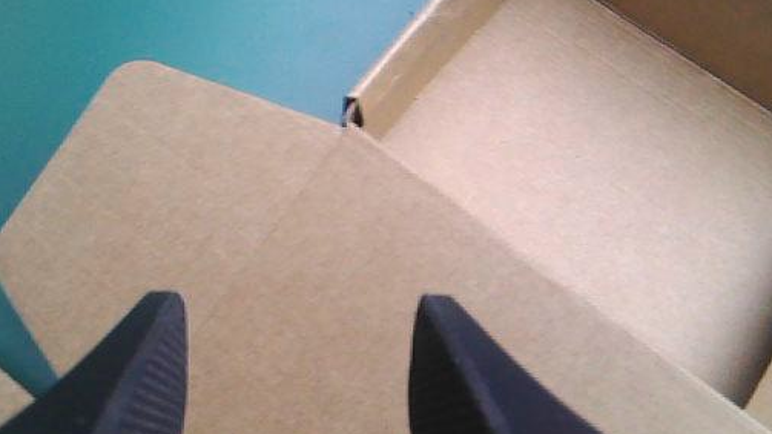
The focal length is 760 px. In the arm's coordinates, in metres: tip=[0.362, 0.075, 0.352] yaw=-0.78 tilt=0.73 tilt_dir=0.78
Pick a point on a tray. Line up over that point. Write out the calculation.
Tray: at (600, 123)
Where the gripper would land: (285, 409)
Offset right in the image ≈ 0.173 m
Offset up in the image ≈ 0.155 m
Image right, in the arm's axes = (cos(yaw), sin(yaw)) = (cos(-0.78), sin(-0.78)) = (0.711, -0.703)
Image up, in the arm's axes = (-sin(yaw), cos(yaw)) = (0.703, 0.711)
Move = offset right × image right + offset up × image up = 0.173 × (0.711, -0.703) + 0.155 × (0.703, 0.711) = (0.232, -0.011) m
Goal = tip + move = (0.362, 0.075) + (0.232, -0.011) = (0.594, 0.064) m
Distance to move = √(0.232² + (-0.011)²) = 0.232 m
Lined up before the move (within 0.02 m)? 0.232 ≥ 0.02, so no
